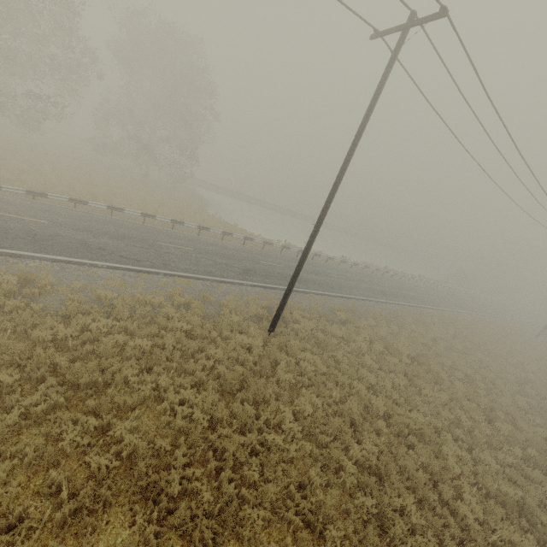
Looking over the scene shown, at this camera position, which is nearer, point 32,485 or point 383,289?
point 32,485

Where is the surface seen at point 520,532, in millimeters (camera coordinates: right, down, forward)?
(6853, 7210, 7602)

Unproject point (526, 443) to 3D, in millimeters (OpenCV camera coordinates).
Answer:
(11039, 7390, 11914)

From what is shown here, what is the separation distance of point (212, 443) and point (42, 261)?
32.2ft

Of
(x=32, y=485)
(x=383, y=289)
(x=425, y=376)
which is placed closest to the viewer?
(x=32, y=485)

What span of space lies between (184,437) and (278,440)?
7.89 ft

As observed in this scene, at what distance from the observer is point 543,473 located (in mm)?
10367

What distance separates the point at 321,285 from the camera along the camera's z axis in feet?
69.5

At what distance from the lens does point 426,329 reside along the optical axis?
21.4m

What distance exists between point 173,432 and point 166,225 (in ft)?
56.5

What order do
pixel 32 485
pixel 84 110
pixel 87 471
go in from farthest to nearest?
pixel 84 110 → pixel 87 471 → pixel 32 485

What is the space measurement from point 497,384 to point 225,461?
17439 millimetres

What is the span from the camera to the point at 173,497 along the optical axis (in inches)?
224

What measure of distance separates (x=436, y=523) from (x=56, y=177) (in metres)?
29.2

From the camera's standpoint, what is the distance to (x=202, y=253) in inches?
700

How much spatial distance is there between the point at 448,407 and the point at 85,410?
14.0 m

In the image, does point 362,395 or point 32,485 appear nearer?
point 32,485

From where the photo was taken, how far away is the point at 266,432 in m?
7.79

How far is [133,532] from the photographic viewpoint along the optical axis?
4.96 m

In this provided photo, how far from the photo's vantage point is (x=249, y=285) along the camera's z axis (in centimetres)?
1645

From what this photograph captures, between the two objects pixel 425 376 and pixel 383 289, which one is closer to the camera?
pixel 425 376

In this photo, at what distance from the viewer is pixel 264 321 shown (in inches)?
492
